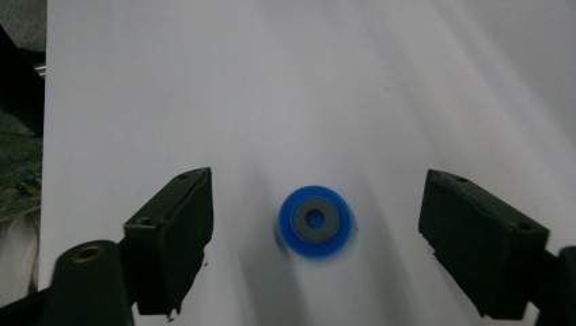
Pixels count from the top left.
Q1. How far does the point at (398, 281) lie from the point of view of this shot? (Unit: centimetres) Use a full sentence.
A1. The distance between the lens and the point at (398, 281) is 11.3 centimetres.

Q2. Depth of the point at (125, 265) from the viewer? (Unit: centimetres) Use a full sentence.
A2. In this image, the depth of the point at (125, 265) is roughly 6.4 centimetres.

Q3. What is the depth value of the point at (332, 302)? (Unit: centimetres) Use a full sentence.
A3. The distance between the lens and the point at (332, 302) is 11.1 centimetres.

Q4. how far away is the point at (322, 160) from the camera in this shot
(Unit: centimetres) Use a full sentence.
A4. The point at (322, 160) sits 13.4 centimetres from the camera.

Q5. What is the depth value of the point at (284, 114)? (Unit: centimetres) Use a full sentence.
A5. The depth of the point at (284, 114) is 14.5 centimetres.

